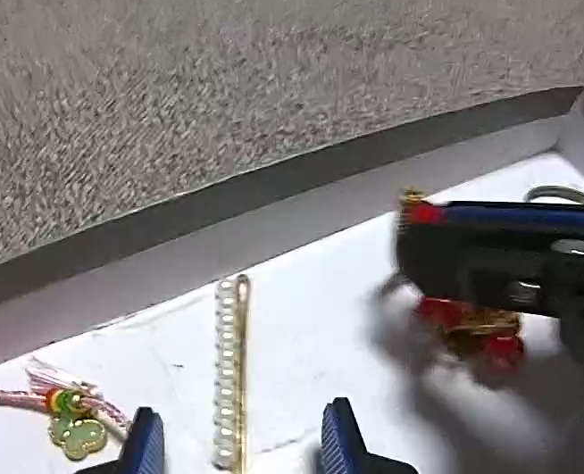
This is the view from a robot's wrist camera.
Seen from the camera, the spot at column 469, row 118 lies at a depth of 17.6 centimetres.
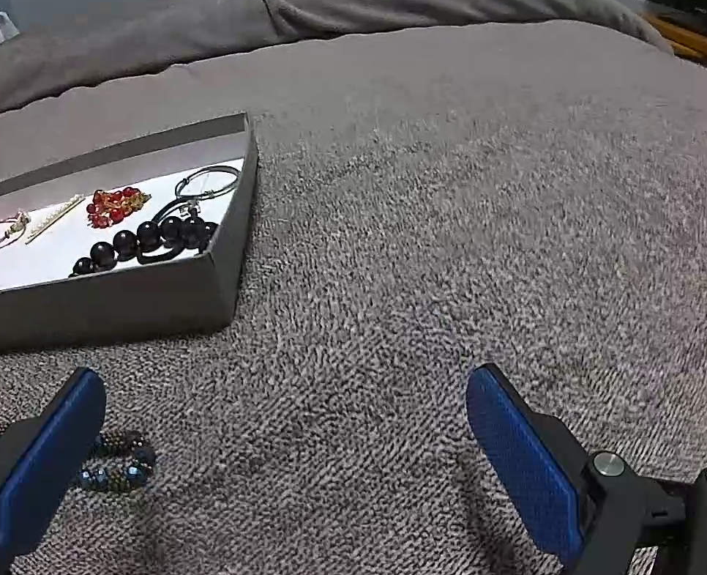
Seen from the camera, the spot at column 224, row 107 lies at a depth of 45.4 centimetres.
